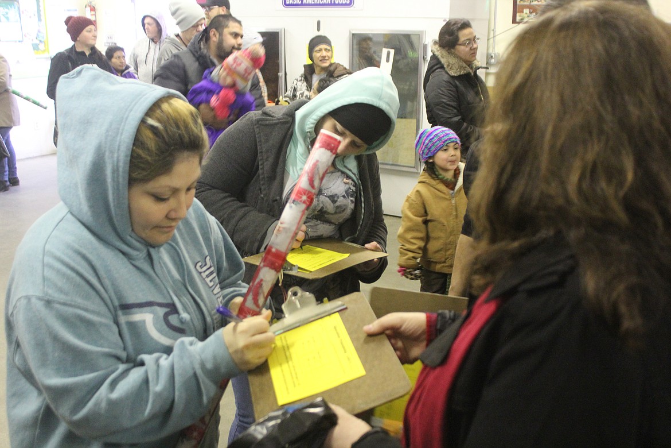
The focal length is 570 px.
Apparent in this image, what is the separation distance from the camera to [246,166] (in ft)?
6.16

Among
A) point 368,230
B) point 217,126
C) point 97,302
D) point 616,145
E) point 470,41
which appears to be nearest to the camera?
point 616,145

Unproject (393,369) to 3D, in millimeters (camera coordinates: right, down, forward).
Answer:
(114, 286, 1131)

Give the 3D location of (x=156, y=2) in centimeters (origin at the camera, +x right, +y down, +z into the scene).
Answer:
(-286, -354, 919)

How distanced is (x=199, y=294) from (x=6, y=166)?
6741mm

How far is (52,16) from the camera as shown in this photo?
8.66m

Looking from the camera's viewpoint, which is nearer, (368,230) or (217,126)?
(368,230)

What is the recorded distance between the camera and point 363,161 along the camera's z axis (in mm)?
2021

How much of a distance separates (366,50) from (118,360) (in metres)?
4.70

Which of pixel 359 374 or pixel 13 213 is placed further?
pixel 13 213

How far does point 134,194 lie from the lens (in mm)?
1092

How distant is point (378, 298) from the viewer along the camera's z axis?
148 centimetres

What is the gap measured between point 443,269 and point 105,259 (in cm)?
205

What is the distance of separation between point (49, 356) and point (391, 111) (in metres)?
1.25

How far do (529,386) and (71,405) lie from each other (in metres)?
0.76

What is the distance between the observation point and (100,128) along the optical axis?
1042 millimetres

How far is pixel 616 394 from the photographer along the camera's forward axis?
0.67m

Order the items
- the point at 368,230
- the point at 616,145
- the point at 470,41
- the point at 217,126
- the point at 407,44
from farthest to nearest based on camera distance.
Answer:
1. the point at 407,44
2. the point at 470,41
3. the point at 217,126
4. the point at 368,230
5. the point at 616,145

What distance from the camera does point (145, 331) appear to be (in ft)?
3.63

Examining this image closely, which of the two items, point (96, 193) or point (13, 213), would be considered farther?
point (13, 213)

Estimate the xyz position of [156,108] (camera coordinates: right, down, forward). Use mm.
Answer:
(-344, -221, 1101)

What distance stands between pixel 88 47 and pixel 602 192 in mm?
6238

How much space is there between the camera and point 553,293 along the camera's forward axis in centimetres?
70
